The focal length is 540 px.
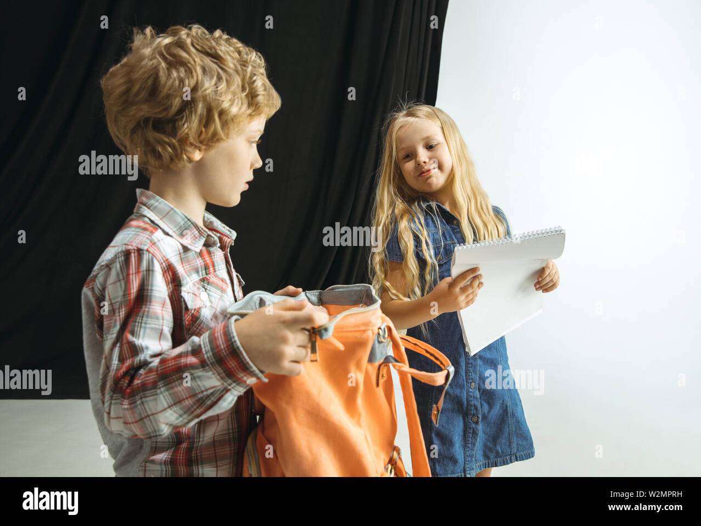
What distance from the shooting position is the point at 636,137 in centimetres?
272

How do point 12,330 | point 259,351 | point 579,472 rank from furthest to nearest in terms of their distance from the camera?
point 12,330 → point 579,472 → point 259,351

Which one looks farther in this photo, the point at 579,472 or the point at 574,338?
the point at 574,338

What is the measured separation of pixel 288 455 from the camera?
24.3 inches

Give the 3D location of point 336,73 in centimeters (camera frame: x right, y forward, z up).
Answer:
(-7, 263, 93)

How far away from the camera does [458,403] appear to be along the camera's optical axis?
1.11 meters

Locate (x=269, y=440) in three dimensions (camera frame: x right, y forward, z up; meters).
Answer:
(-0.10, 0.65, -0.21)

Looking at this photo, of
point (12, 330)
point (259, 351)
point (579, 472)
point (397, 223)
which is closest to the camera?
point (259, 351)

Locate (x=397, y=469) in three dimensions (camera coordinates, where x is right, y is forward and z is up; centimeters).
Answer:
(6, 73, -28)

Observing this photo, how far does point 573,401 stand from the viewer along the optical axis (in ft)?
7.70

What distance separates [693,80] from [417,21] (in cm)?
145

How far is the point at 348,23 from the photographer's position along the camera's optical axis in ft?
8.55

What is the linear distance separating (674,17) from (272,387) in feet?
9.99

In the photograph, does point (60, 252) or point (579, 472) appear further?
point (60, 252)

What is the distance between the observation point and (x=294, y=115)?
8.56 feet

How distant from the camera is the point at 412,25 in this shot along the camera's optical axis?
257 centimetres

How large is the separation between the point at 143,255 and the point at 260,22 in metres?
2.25

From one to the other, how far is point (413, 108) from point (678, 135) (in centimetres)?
211

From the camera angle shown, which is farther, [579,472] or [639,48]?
[639,48]

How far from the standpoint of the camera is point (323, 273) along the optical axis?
267 cm

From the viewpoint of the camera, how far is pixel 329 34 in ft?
8.47

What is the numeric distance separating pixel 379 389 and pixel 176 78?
0.47 m

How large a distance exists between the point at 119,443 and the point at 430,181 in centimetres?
81
